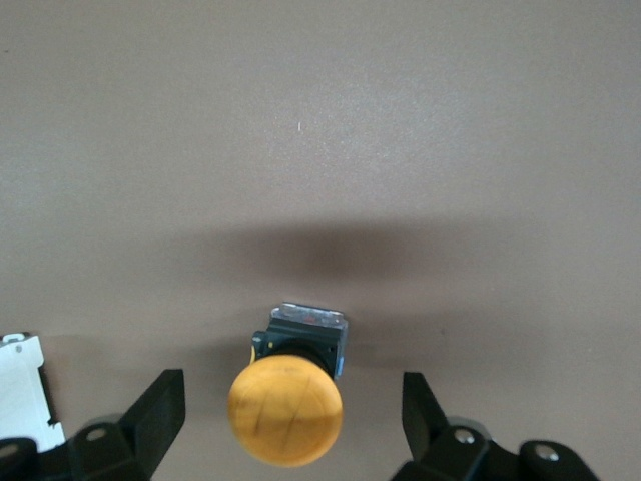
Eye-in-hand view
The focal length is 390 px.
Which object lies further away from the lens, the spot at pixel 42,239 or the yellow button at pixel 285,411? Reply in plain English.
That's the spot at pixel 42,239.

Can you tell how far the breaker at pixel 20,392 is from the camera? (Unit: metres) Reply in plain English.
0.200 m.

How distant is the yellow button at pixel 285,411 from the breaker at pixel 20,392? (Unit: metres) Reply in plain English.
Close to 0.165 m.

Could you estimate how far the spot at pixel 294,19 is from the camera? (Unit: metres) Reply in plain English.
Its depth is about 0.182 m.

